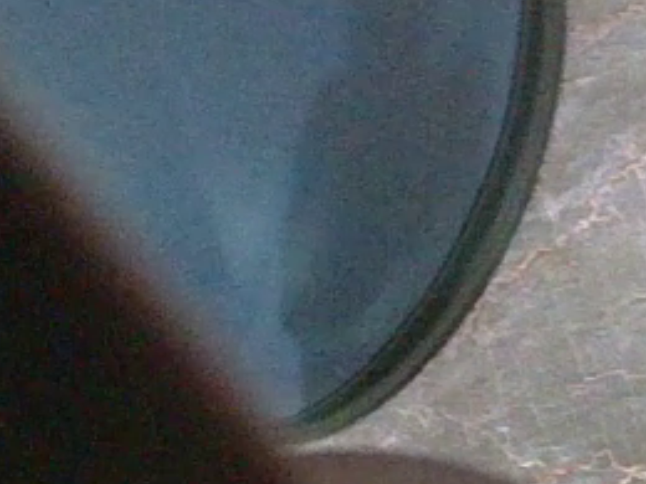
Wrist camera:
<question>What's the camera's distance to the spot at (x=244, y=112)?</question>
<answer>approx. 23.3 cm</answer>
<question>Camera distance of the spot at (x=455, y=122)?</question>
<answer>approx. 26.1 cm</answer>
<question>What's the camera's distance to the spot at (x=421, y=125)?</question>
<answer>approx. 25.5 cm</answer>
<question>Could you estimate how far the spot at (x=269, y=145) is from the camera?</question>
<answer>approx. 23.8 cm</answer>
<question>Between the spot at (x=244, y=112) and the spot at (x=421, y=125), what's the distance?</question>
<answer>approx. 5.0 cm</answer>
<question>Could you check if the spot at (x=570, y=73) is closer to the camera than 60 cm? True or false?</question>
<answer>true</answer>
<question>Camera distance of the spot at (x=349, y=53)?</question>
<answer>approx. 24.2 cm</answer>
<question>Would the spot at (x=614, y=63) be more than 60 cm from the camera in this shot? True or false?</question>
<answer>false</answer>
